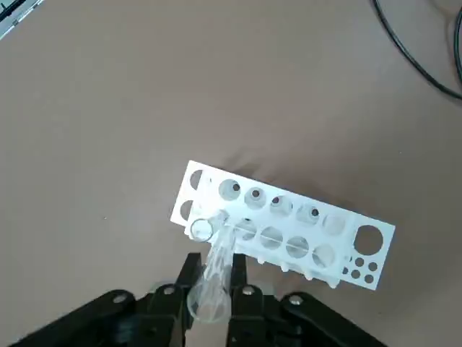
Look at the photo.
Q: How long is the rack seen at 282,228?
A: 22.3 centimeters.
Q: Would a 20 centimeters slot accommodate the rack seen at 282,228 widthwise? True or false?
A: True.
Q: Do you think the test tube seen at 211,272 or the rack seen at 282,228 is closer to the camera?
A: The test tube.
